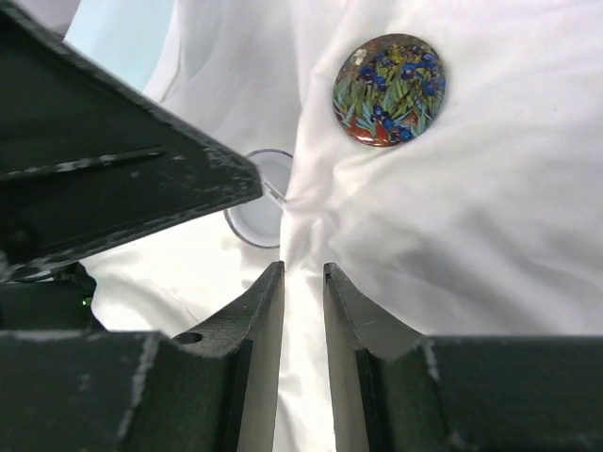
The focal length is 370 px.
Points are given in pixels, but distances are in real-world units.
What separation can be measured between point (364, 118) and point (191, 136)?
59 mm

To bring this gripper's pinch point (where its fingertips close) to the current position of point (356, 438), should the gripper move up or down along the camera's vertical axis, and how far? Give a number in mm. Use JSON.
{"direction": "down", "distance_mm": 23}

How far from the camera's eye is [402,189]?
128 mm

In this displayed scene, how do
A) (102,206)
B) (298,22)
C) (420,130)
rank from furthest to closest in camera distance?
1. (298,22)
2. (420,130)
3. (102,206)

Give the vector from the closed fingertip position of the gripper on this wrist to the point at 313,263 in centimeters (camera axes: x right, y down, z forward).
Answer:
(0.4, -0.3, 0.0)

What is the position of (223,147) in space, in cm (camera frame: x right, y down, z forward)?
(-2.4, -2.4, 10.9)

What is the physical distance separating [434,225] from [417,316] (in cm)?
3.3

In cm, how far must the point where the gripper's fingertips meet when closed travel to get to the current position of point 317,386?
5.0

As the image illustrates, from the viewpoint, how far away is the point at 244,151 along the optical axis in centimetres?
17.6

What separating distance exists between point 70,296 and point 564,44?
0.274m

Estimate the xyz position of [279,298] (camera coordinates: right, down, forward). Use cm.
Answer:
(-0.9, 2.3, 12.4)

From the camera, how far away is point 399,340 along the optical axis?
74mm

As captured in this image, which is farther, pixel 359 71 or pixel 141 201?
pixel 359 71

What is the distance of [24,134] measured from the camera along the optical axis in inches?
3.27

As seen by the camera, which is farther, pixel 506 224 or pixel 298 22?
pixel 298 22

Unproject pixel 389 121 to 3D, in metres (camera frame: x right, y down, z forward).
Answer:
(0.028, -0.036, 0.124)

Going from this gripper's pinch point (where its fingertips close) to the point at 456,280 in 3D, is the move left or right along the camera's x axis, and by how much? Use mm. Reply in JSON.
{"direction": "right", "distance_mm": 50}

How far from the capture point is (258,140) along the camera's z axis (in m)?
0.170

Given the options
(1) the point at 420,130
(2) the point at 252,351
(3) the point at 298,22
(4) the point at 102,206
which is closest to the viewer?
(2) the point at 252,351

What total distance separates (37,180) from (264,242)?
0.098 m

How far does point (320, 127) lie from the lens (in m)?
0.141

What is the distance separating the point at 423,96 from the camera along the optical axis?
120mm

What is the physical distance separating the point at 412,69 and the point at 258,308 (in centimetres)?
9.0

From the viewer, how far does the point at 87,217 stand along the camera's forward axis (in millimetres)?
91

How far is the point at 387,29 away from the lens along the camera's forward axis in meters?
0.131

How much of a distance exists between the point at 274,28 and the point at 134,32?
0.446 ft
